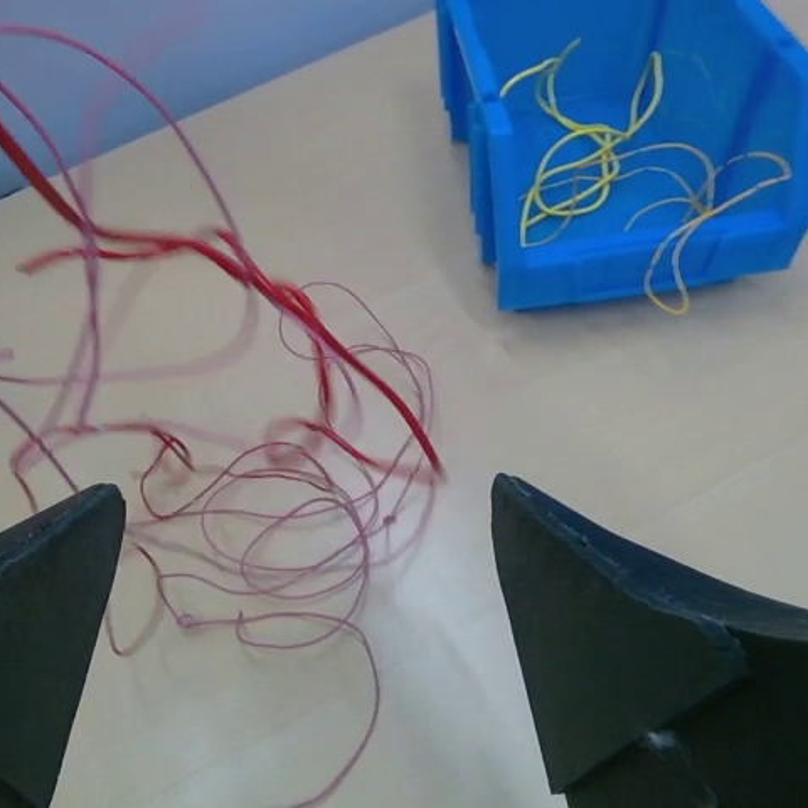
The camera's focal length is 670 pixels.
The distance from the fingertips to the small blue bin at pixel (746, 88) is 34 cm.
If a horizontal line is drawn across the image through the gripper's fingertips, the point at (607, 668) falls below it.
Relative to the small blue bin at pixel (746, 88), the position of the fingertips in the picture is lower.
